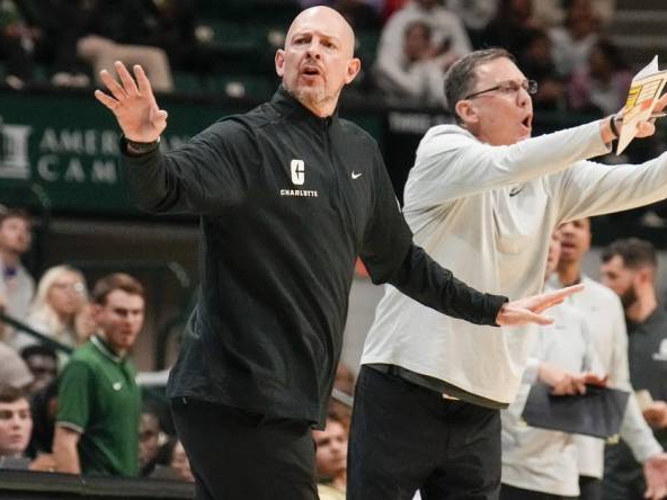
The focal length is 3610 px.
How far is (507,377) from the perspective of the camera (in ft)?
36.4

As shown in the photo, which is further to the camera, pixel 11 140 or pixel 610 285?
pixel 11 140

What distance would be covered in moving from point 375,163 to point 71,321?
1119 cm

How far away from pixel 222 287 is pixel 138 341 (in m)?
16.7

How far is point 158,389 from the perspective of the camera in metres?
20.7

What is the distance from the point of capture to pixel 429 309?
36.3 ft

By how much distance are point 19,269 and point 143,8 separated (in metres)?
5.56

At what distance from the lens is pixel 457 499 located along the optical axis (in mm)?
10853

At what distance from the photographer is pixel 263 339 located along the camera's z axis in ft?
30.4

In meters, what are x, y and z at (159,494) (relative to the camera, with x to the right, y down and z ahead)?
(-0.66, 0.93, 13.72)

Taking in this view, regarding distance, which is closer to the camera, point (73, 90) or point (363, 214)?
point (363, 214)

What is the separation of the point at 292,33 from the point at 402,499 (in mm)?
1768

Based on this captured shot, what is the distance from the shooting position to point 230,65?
92.6ft

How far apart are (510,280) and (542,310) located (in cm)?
68

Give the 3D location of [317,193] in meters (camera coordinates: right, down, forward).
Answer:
(-0.04, -0.15, 9.55)

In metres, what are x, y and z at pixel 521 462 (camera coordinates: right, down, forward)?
(0.69, 0.78, 13.29)

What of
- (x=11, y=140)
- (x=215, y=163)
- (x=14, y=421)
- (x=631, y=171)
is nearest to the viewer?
(x=215, y=163)

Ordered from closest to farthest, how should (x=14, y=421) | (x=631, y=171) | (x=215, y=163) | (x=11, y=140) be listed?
(x=215, y=163) → (x=631, y=171) → (x=14, y=421) → (x=11, y=140)

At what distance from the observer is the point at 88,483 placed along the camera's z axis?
43.9 feet

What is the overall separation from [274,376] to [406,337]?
189cm

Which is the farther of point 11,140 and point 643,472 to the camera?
point 11,140

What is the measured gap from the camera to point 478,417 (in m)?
11.0

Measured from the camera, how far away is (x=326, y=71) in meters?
9.75
